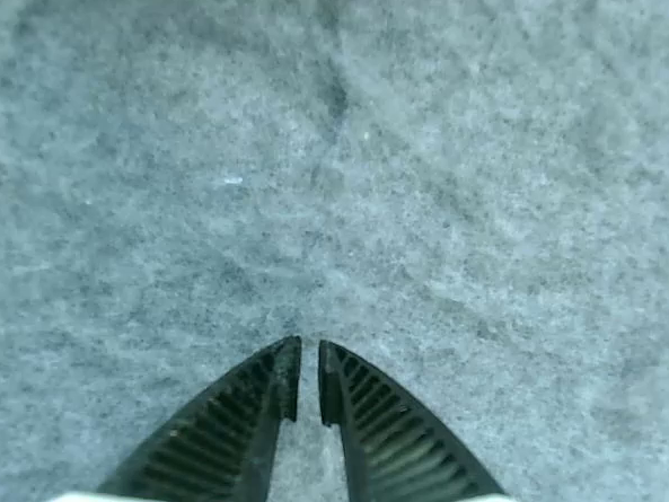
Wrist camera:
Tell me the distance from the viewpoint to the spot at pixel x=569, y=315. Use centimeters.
As far as I can tell, the spot at pixel x=569, y=315 is 13.8 cm from the camera.

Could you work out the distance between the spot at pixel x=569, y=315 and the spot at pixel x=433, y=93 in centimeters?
The direct distance between the spot at pixel x=569, y=315 and the spot at pixel x=433, y=93 works out to 7.2 cm.

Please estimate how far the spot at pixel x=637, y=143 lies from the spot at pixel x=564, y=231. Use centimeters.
The spot at pixel x=637, y=143 and the spot at pixel x=564, y=231 are 3.5 cm apart.

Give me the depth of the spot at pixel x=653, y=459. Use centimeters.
The spot at pixel x=653, y=459 has a depth from the camera of 13.5 cm.

